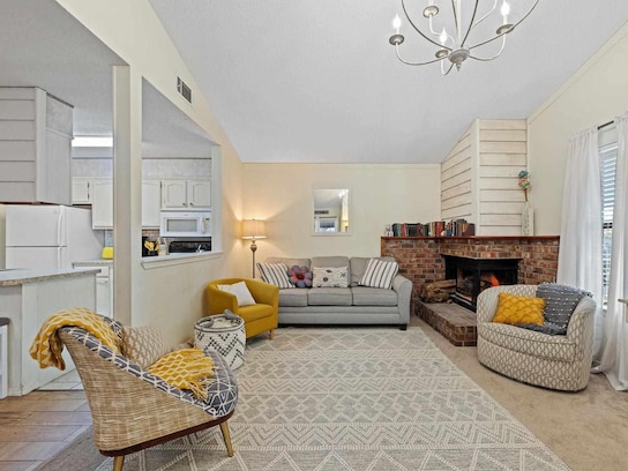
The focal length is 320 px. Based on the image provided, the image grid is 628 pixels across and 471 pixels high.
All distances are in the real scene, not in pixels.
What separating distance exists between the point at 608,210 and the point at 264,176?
15.3 ft

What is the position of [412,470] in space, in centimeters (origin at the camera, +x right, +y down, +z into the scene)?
(54, 128, 173)

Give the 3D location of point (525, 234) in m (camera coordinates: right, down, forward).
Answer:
(2.70, -0.01, 4.00)

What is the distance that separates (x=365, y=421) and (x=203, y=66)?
12.3 ft

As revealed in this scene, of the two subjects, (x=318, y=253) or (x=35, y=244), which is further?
(x=318, y=253)

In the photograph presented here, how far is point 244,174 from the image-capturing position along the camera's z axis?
5736mm

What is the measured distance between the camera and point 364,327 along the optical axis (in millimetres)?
4462

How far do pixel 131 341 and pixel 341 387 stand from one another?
164cm

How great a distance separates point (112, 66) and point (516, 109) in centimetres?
438

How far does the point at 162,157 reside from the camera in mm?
5278

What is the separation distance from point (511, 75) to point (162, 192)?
16.4 ft

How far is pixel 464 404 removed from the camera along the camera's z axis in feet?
7.80

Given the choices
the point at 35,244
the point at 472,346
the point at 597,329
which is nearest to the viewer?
the point at 597,329

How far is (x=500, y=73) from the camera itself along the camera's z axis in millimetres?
3410

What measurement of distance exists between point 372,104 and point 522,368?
3.29 metres

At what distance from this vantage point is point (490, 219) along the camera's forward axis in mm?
4147

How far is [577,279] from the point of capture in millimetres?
3178

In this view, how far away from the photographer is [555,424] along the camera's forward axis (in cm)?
211

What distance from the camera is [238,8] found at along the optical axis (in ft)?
9.54

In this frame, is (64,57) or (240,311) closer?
(64,57)

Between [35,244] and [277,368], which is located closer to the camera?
[277,368]

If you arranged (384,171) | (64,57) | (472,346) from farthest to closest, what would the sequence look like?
(384,171) > (472,346) > (64,57)

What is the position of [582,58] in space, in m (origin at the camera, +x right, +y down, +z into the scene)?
(2.72, -1.80, 3.16)
